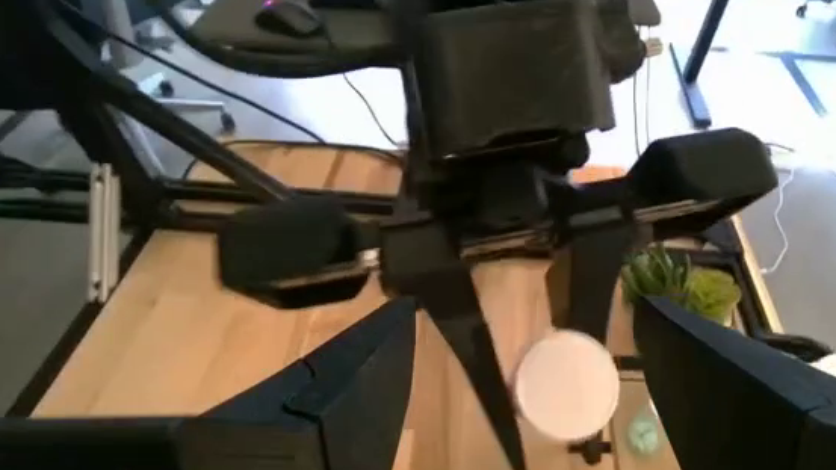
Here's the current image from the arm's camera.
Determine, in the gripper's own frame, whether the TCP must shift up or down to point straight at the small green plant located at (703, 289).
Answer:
It's down.
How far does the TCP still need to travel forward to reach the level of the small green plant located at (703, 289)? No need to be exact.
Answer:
Roughly 14 in.
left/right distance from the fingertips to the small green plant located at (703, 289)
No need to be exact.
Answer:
It's 8 in right.
